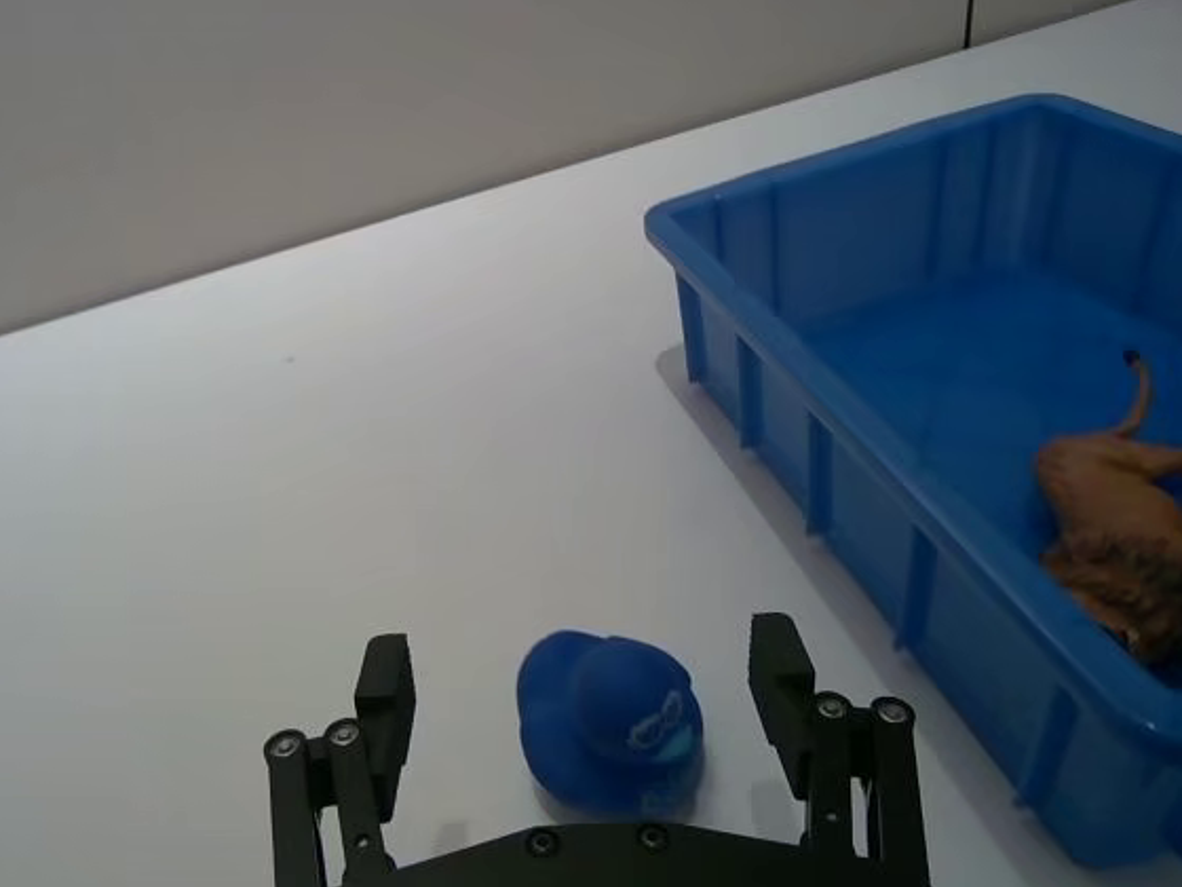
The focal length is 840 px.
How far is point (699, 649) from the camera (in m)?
0.234
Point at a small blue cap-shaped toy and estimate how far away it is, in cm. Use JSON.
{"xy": [611, 725], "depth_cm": 18.0}
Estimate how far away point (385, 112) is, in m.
0.483
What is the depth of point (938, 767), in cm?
19.6
